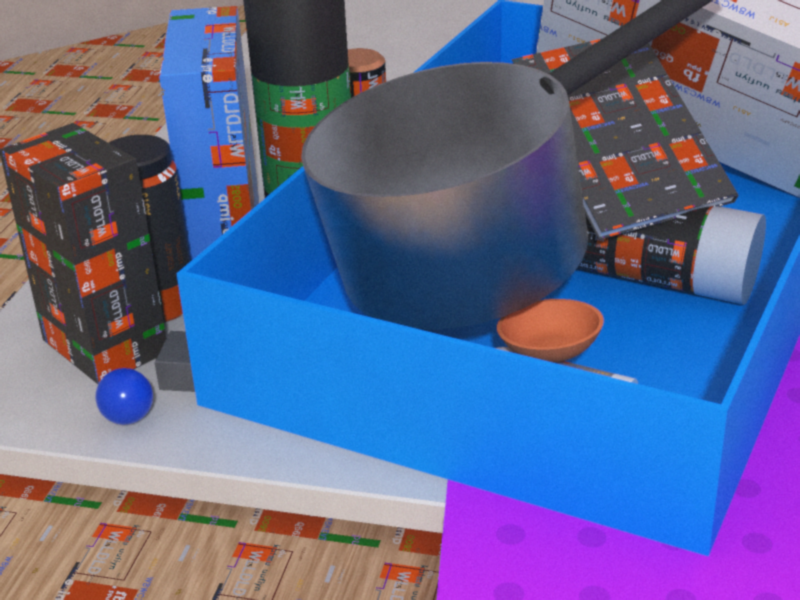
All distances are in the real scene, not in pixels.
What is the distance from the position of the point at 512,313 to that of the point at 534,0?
0.85m

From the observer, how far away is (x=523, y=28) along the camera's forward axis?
1.37 meters

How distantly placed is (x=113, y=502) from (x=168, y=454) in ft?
3.04

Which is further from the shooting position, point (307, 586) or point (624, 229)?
point (307, 586)

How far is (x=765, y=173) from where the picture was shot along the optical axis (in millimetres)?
1217

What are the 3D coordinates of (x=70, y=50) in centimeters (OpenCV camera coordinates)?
(-83.9, -63.5, 327.5)

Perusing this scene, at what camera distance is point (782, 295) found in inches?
35.03

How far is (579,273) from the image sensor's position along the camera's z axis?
3.701 ft

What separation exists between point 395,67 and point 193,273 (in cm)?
67.7

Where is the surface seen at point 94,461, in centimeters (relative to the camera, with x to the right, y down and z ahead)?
(-22.5, 11.9, 94.8)

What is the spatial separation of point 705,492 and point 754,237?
0.988 feet

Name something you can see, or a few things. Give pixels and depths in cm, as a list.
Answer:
- box (208, 121): 106.4 cm
- book (636, 145): 107.9 cm

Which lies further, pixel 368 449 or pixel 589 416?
pixel 368 449

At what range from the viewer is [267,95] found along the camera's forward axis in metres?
1.13

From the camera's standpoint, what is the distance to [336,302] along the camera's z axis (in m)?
1.10

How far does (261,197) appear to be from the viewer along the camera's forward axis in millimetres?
1277

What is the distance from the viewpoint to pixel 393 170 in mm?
1057

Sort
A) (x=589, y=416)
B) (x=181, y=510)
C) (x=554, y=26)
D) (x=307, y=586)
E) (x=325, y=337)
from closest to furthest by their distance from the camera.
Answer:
(x=589, y=416)
(x=325, y=337)
(x=554, y=26)
(x=307, y=586)
(x=181, y=510)
